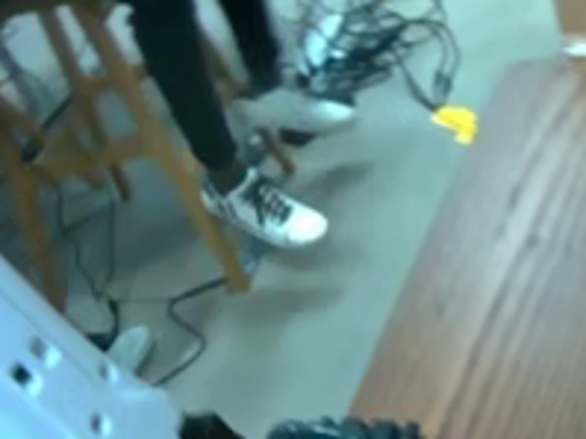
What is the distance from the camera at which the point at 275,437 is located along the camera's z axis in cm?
53.4

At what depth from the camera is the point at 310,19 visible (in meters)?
3.08

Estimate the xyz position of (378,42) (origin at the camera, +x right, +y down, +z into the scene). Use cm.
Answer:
(26.5, -51.9, 291.0)

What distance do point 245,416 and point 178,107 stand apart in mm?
632

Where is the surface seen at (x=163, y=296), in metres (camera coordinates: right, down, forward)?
(-0.276, 0.177, 2.251)

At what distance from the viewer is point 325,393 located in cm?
179.8

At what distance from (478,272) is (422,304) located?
0.04 m

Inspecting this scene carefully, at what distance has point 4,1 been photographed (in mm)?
1723

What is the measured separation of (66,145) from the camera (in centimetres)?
230.9

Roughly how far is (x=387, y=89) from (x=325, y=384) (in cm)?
106.5

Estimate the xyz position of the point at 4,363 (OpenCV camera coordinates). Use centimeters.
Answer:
(-8.0, 4.2, 29.6)

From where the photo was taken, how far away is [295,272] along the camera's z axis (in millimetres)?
2132

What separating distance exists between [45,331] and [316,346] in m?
1.62

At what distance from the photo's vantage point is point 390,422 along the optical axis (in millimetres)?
518

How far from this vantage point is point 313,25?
10.001ft

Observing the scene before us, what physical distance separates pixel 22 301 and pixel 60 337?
0.054ft

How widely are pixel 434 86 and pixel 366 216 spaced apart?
0.58 metres

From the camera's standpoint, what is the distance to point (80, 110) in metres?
2.31
